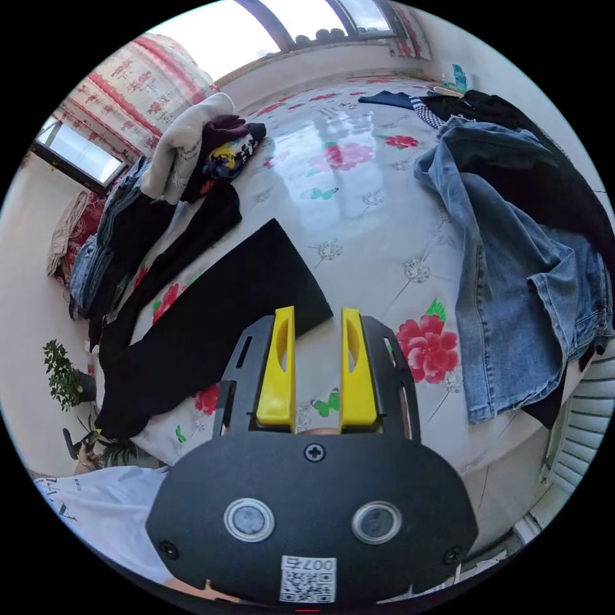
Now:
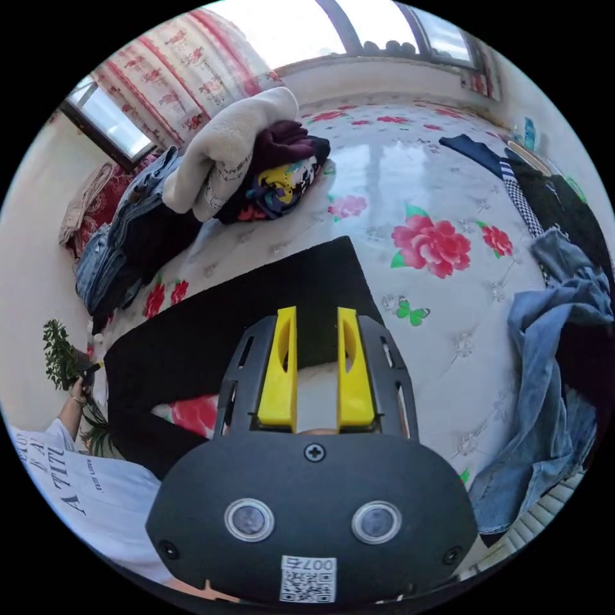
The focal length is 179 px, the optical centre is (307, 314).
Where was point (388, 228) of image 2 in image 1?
[306, 160]
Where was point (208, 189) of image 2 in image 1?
[174, 173]
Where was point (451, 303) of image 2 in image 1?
[358, 182]
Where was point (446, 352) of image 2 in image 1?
[360, 208]
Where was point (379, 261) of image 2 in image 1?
[299, 177]
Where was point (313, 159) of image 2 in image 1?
[249, 136]
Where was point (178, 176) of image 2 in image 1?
[152, 167]
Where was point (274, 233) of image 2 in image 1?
hidden
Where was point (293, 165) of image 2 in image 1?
[233, 142]
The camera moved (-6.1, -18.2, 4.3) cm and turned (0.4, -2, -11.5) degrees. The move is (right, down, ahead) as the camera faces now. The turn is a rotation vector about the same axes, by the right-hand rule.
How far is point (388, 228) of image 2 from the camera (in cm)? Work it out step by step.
In image 1: (306, 160)
Lens distortion: too large to triangulate
Depth by eye ≈ 26.4 cm
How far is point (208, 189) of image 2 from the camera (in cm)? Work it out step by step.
In image 1: (174, 173)
Lens distortion: too large to triangulate
Depth by eye ≈ 27.1 cm
